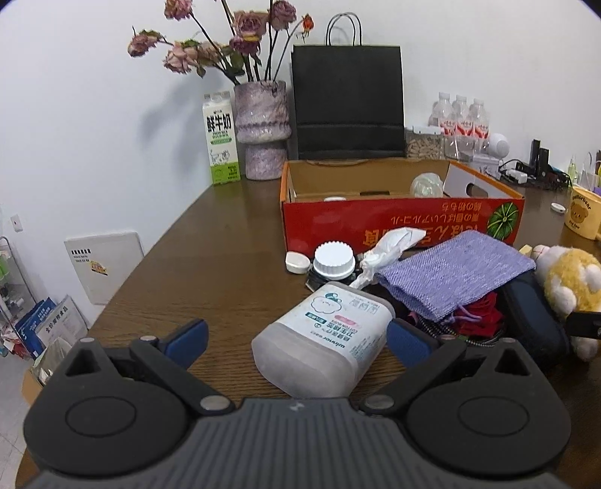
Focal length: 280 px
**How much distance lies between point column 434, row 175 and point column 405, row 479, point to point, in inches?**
Estimated: 18.5 inches.

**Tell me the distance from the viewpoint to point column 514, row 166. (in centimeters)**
That's 70.0 centimeters.

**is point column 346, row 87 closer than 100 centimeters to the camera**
yes

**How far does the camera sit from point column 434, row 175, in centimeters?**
Somewhere near 42.0 centimeters.

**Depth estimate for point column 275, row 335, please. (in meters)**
I'd say 0.165 meters.

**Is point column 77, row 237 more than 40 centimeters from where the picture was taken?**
yes

